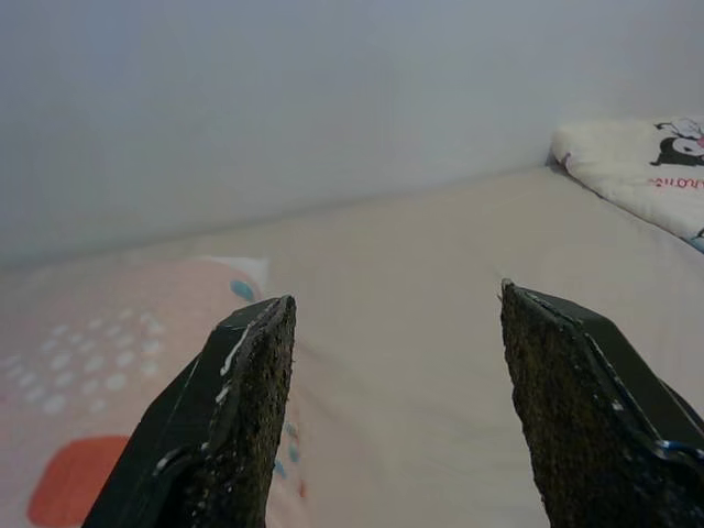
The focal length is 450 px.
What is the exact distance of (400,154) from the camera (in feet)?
2.834

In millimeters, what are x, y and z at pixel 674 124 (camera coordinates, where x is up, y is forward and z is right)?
(313, 1009, 721)

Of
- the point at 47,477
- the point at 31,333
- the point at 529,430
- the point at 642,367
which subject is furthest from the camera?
the point at 31,333

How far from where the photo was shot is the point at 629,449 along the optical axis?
60 millimetres

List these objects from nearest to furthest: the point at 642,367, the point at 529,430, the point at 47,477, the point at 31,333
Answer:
1. the point at 642,367
2. the point at 529,430
3. the point at 47,477
4. the point at 31,333

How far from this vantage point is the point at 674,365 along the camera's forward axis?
21.34 inches

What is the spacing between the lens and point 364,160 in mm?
845

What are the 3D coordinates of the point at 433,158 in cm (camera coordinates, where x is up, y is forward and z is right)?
(20.7, 89.3, 15.6)

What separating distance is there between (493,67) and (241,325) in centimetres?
89.3

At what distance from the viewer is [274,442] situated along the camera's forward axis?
8.9cm

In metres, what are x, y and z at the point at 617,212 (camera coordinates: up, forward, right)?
(0.095, 0.840, 0.493)

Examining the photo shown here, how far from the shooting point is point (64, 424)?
1.002 feet

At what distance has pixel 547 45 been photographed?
2.795ft

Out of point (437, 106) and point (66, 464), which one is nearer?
point (66, 464)

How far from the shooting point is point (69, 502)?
0.266 meters

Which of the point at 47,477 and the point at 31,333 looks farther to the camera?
the point at 31,333

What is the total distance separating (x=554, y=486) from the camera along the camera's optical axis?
78 millimetres

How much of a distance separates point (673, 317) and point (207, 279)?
0.609 m

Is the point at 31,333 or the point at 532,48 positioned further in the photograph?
the point at 532,48

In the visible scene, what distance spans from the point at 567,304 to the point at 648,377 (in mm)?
23

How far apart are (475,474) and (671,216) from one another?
0.631 metres

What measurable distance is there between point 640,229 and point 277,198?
2.157 ft

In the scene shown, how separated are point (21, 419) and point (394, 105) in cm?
70.9
